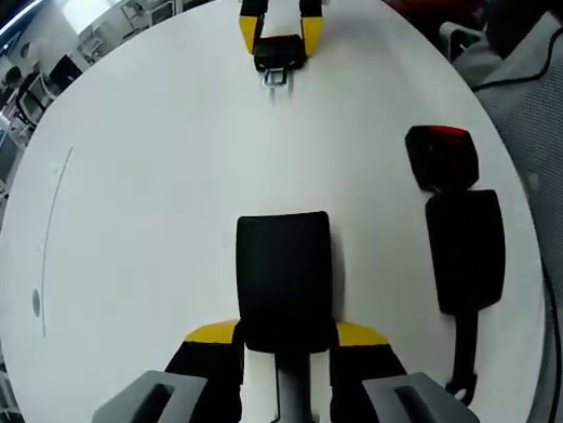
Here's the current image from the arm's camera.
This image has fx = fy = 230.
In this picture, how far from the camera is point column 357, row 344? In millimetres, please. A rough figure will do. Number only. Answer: 75
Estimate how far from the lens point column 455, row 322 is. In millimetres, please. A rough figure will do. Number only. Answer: 108
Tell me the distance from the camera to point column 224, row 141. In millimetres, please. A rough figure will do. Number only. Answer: 178
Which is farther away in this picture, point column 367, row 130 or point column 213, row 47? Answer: point column 213, row 47
